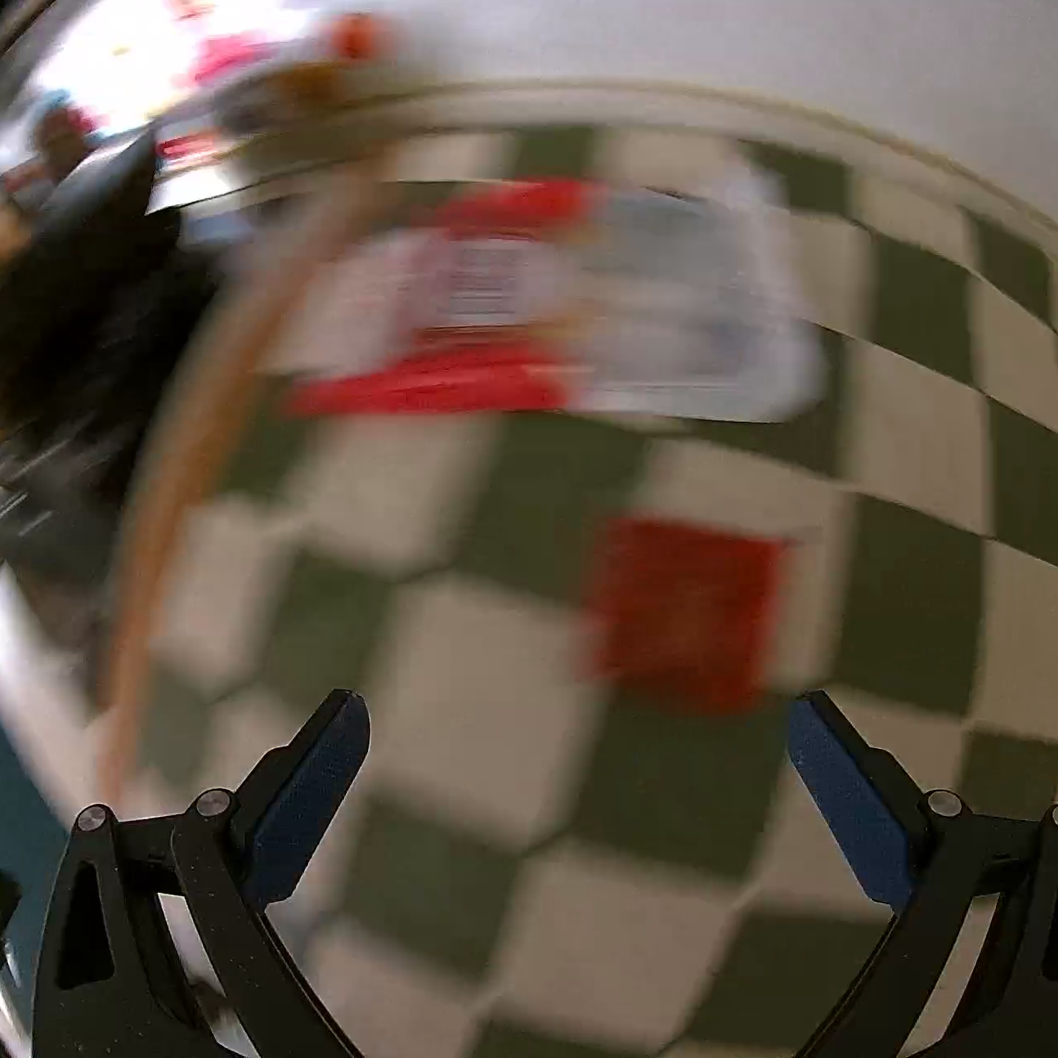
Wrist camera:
1. Estimate the red square wrapper's real width, not how big it looks in the image. Measure in m.
0.073
2. Give the depth of the blurred red-and-white package relative to the camera. Measure in m.
0.221
3. what is distance between the green-and-white checked tablecloth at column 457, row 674 and the blurred red-and-white package at column 571, row 309
Measure in m.
0.170
4. How far off is the green-and-white checked tablecloth from whoever took this picture? Measure in m.
0.188
